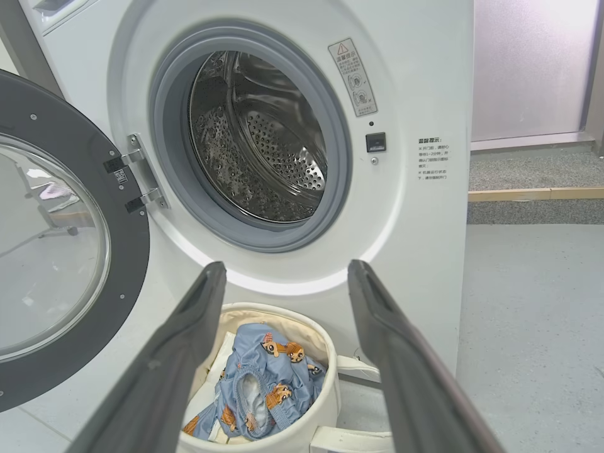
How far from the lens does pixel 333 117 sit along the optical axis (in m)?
0.381

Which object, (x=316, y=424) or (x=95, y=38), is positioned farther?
(x=95, y=38)

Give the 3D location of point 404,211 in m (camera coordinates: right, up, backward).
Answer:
(0.127, 0.019, -0.392)

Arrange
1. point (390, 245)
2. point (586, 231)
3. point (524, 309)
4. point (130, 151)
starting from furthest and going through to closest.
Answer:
point (586, 231) → point (524, 309) → point (130, 151) → point (390, 245)

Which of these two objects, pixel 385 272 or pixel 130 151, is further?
pixel 130 151

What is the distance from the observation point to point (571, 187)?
0.904 meters

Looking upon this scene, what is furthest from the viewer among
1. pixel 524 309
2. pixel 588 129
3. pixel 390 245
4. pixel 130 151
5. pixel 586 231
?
pixel 588 129

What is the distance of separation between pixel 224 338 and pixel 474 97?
3.879 feet

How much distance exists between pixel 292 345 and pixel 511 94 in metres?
1.175

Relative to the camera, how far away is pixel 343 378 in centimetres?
63.4

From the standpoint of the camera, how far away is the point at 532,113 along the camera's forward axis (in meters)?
1.114

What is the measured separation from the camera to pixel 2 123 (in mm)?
372

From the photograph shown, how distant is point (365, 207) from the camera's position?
17.06 inches

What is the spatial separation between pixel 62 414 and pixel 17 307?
450 mm

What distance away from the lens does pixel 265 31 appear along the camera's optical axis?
14.23 inches

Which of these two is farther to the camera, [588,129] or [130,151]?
[588,129]

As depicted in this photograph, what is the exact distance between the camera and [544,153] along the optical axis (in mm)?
1089

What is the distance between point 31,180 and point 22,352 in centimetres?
25.5

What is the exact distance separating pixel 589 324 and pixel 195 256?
2.722ft

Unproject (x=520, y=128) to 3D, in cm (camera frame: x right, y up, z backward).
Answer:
(80.0, 36.2, -115.2)

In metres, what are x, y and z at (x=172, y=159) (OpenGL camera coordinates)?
(-0.228, 0.118, -0.536)

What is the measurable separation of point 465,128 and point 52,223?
565mm

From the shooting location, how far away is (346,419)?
570 mm
